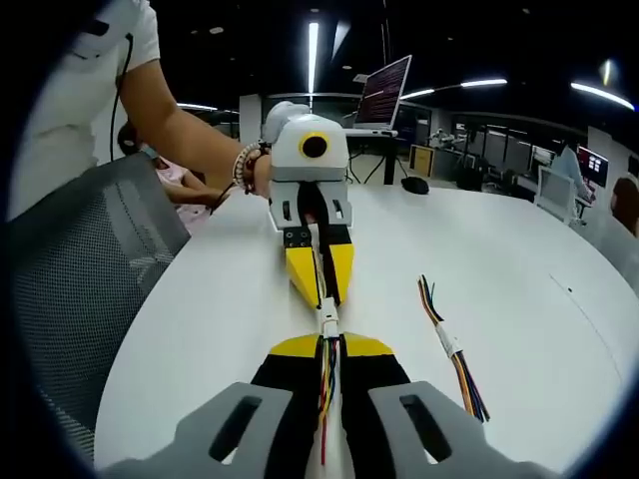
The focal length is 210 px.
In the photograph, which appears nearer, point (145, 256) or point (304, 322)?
point (304, 322)

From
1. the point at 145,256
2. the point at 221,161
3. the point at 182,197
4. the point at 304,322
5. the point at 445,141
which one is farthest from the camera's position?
the point at 445,141

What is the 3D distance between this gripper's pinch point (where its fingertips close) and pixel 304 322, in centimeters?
5.3

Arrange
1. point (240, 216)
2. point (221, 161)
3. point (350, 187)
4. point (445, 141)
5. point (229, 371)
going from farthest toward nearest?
point (445, 141) → point (350, 187) → point (240, 216) → point (221, 161) → point (229, 371)

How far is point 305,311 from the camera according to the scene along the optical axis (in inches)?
7.07

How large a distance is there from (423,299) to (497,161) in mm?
5530

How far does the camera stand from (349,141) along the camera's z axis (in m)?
0.53

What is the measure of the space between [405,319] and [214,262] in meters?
0.23

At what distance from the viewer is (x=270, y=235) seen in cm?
30.5

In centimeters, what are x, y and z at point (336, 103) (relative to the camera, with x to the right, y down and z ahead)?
(28.8, -407.5, 518.9)

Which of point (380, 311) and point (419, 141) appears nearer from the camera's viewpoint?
point (380, 311)

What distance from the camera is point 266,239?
0.29m

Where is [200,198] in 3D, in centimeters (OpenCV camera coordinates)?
(-51.9, -18.4, 74.0)

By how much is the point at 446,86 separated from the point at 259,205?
5.79 meters

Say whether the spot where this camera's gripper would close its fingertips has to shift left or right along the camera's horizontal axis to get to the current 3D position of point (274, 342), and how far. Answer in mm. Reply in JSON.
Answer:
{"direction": "left", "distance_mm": 53}

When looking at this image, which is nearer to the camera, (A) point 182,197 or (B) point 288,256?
(B) point 288,256

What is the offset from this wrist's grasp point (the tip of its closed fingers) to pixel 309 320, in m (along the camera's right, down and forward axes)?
(-0.027, 0.011, 0.043)

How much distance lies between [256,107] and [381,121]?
6.44 m

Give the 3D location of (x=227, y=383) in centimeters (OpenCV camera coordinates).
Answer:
(-7.0, 9.9, 11.3)

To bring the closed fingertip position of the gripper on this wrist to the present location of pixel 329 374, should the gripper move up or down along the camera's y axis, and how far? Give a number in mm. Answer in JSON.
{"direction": "down", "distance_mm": 19}

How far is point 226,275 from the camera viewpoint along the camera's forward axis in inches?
8.59

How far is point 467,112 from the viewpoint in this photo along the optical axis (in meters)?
3.89

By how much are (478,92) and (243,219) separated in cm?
588.5

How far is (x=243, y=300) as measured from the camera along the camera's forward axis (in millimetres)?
187

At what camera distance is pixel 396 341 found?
149 millimetres

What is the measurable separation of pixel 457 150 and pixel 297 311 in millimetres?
5533

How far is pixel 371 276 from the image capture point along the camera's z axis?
0.730 feet
